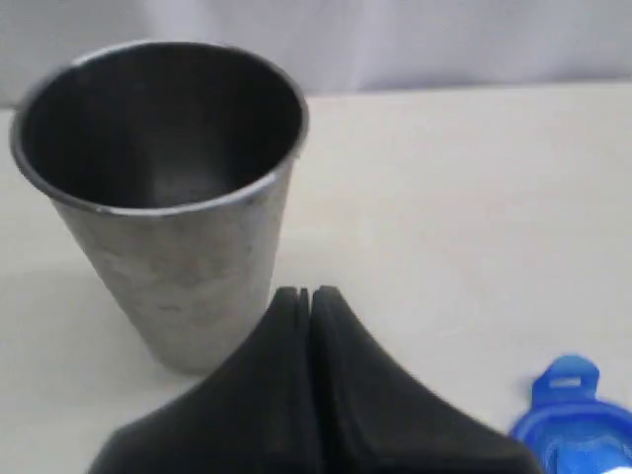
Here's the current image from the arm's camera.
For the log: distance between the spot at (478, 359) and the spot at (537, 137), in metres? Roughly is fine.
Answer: Approximately 0.23 metres
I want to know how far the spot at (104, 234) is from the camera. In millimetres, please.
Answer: Approximately 145 millimetres
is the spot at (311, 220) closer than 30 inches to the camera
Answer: Yes
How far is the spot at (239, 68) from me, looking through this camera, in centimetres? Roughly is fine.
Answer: Approximately 19 centimetres
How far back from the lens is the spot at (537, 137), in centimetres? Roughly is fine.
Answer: Approximately 42 centimetres
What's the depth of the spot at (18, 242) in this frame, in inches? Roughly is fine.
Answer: Approximately 12 inches
